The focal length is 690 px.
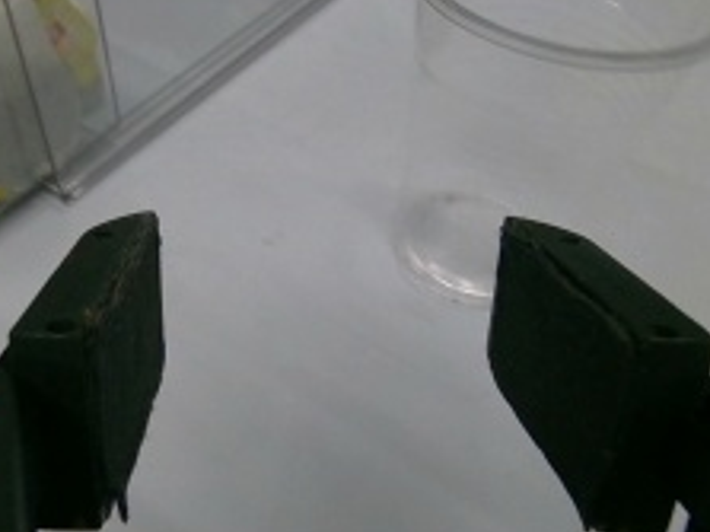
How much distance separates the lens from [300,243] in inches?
8.76

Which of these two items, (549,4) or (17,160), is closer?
(549,4)

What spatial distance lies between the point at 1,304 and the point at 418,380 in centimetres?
12.3

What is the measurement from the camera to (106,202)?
0.224 meters

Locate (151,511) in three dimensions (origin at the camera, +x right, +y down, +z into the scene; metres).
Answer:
(-0.050, 0.059, 0.164)

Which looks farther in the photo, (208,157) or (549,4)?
(208,157)

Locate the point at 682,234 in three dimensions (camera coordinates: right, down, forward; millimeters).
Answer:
(108, -11, 244)

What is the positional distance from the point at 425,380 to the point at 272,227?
7.0 cm

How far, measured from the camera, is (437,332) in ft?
0.681

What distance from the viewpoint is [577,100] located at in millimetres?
144

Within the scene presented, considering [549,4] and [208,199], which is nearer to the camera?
[549,4]

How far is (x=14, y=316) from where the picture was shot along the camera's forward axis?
0.193 meters

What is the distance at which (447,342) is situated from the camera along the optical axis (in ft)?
0.675

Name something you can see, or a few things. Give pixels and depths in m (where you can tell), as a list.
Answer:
- box (62, 55): 0.192 m
- cup (574, 39)

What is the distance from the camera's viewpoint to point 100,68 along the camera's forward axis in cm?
20.9

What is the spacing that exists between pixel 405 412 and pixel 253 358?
0.044m

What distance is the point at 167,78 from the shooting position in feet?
0.849

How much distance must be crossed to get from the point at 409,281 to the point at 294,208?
0.046 meters
